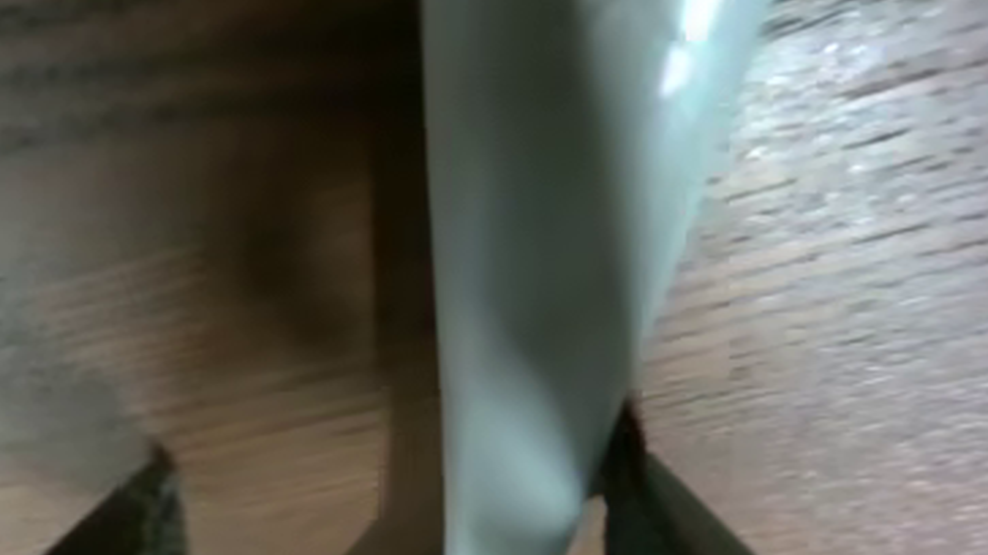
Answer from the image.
### Find how much the white utensil near (600, 102) is above or below the end effector axis, per the wrist camera. [millimetres]
up 50

### distance left right from fingers to the white utensil near (600, 102)? [millimetres]
right 16

